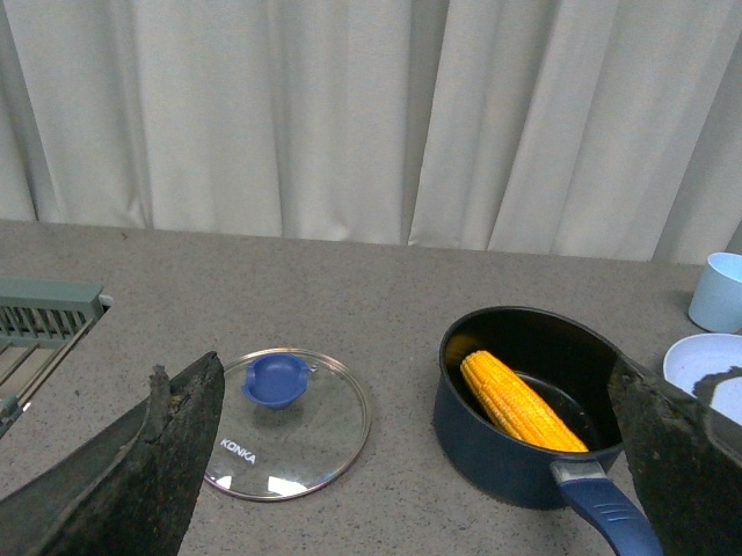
Before grasping the pot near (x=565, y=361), should you move the gripper right? Write 1 for yes and 0 for no. -> 1
Distance the end effector must still advance to draw even with the pot? [cm] -> 27.4 centimeters
